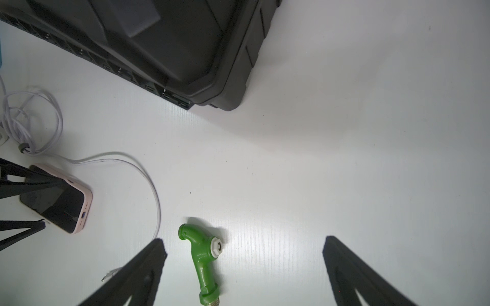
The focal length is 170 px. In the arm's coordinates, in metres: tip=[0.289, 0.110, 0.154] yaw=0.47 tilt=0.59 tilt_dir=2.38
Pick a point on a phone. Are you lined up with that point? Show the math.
Phone: at (62, 203)
Spot straight below the gripper: (266, 200)
Offset right in the picture ~ -0.363 m
Offset up in the picture ~ -0.019 m
Picture right, in the arm's axes = (cos(yaw), sin(yaw)) = (cos(0.47), sin(0.47)) = (0.892, 0.453)
Picture up, in the arm's axes = (-sin(yaw), cos(yaw)) = (-0.453, 0.892)
Move = offset right * picture right + offset up * picture up = -0.363 * (0.892, 0.453) + (-0.019) * (-0.453, 0.892) = (-0.315, -0.181) m
Target = tip + move = (0.289, 0.110) + (-0.315, -0.181) = (-0.026, -0.071) m
Length of the move = sqrt((-0.315)**2 + (-0.181)**2) = 0.363 m
Lined up (within 0.02 m)? 0.363 >= 0.02, so no
